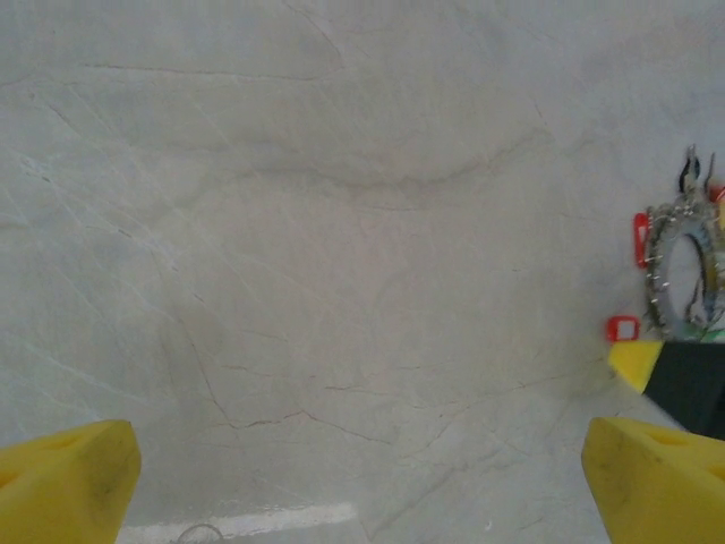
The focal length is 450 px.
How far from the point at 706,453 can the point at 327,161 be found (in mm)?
190

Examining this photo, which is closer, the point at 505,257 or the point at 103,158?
the point at 103,158

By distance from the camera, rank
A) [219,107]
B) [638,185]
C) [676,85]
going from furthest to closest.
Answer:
[676,85] → [638,185] → [219,107]

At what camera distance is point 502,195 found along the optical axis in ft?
0.966

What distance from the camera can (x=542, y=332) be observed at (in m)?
0.317

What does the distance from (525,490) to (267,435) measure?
202 millimetres

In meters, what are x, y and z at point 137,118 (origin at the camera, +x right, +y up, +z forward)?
(-0.089, 0.063, 0.180)

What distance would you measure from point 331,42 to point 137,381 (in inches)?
7.31

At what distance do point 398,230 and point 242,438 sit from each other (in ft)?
0.436

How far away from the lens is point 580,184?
1.117ft

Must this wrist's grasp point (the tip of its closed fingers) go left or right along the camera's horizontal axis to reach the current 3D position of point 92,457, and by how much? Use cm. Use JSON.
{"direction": "left", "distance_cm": 4.8}

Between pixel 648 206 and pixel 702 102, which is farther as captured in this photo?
pixel 702 102

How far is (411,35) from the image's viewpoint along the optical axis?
0.835ft

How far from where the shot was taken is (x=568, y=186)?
0.333m

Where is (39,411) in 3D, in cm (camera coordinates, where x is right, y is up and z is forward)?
(-11.8, -5.1, 16.3)

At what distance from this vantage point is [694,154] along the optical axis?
0.444 meters

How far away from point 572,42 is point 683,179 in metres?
0.201

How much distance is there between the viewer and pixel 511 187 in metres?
0.299

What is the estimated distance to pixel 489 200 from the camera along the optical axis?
0.944ft

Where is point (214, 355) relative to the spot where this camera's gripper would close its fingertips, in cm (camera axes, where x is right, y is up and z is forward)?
(-6.3, -0.1, 10.4)

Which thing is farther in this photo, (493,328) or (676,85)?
(676,85)

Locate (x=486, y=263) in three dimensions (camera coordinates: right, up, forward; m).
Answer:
(0.084, 0.006, 0.287)

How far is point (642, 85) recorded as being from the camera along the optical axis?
0.390 metres

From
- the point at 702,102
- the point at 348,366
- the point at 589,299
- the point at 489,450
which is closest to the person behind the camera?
the point at 348,366

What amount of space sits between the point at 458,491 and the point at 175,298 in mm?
206

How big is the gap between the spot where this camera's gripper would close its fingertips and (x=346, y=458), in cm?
15.2

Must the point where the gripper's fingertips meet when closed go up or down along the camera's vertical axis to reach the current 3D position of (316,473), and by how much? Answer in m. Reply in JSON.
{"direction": "down", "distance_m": 0.065}
